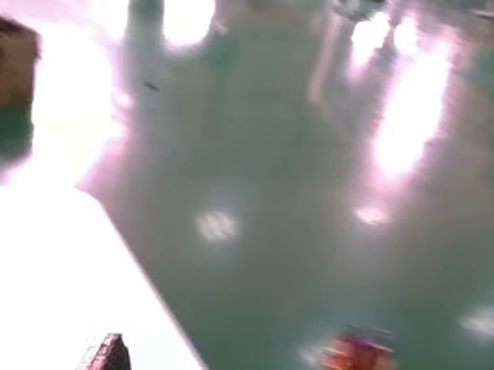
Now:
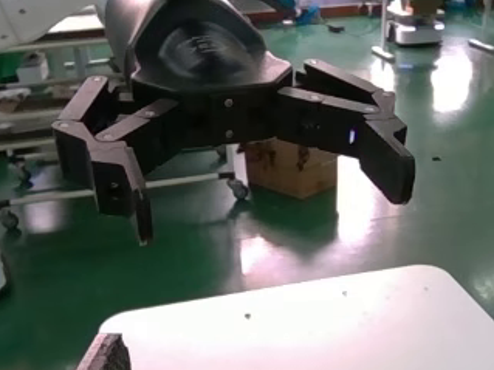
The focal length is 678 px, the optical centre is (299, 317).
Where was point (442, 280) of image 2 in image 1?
[91, 209]
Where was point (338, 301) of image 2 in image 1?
out of view
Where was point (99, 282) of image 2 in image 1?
out of view
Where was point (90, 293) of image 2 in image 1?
out of view
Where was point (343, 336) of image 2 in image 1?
out of view
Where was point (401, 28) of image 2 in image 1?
out of view
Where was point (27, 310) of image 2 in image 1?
out of view
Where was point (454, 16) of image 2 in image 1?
out of view
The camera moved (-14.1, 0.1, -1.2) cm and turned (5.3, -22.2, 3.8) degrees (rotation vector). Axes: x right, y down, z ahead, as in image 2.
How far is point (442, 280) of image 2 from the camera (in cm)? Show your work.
Match in image 1: (91, 209)
Lens distortion: small
Corrected for the turn = (91, 209) rotated by (-5.3, 22.2, -3.8) degrees = (356, 281)
Parallax in x = 356 - 442 = -86 px
Pixels from centre = 356 - 299 = 57 px
Depth = (focal length * move right - pixels from centre * move ahead) / parallax = (678 * (-14.1) - 57 * (-1.2)) / (-86) = (-9559.8 - (-68.4)) / (-86) = -9491.4 / (-86) = 110.4 cm
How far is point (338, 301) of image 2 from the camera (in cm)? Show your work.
Match in image 1: out of view, so can't triangulate
Estimated depth ~ 105.7 cm
